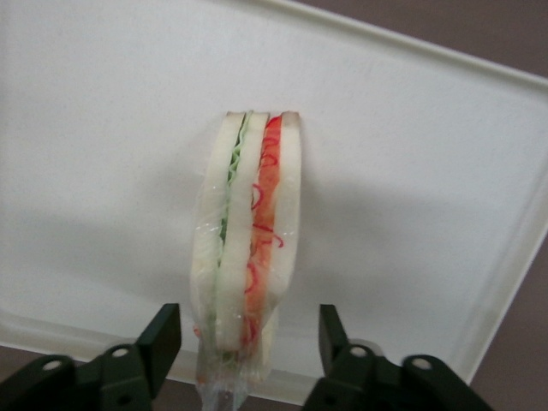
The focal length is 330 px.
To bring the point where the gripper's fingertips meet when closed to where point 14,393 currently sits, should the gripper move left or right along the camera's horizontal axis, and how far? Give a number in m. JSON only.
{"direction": "left", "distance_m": 0.060}

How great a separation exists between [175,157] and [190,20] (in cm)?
8.1

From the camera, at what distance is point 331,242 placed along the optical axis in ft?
0.761

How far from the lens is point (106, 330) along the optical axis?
24.8cm

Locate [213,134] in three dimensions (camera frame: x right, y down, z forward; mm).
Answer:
(-40, -48, 211)

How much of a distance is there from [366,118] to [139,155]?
147 millimetres

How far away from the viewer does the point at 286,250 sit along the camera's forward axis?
0.159 meters

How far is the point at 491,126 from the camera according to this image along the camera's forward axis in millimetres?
213

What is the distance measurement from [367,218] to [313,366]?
127mm

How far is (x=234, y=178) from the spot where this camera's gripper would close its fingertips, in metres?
0.070

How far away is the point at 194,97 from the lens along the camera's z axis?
20.5 cm

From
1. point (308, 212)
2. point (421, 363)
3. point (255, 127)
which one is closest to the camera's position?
point (421, 363)

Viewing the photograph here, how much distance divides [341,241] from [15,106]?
8.87 inches

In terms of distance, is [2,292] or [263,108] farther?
[2,292]

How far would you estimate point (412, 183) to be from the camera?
222mm

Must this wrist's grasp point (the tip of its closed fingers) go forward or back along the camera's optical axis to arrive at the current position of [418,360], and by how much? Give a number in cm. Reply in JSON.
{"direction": "back", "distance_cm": 5.9}

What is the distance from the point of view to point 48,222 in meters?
0.225

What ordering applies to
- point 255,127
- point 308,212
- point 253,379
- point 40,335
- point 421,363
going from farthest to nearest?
point 40,335 > point 308,212 > point 255,127 > point 253,379 > point 421,363

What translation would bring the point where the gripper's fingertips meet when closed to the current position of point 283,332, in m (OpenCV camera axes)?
(0.018, 0.041, 0.088)

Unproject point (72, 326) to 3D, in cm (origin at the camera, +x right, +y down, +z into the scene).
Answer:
(-15.3, 8.7, 24.7)

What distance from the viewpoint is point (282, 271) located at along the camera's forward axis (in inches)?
6.01

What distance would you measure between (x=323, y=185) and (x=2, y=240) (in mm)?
224

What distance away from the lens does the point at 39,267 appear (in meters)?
0.234

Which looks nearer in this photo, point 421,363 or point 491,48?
point 421,363

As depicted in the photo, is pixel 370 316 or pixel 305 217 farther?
pixel 370 316

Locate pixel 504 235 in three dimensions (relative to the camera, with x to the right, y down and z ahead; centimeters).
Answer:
(16.2, 1.8, 23.4)
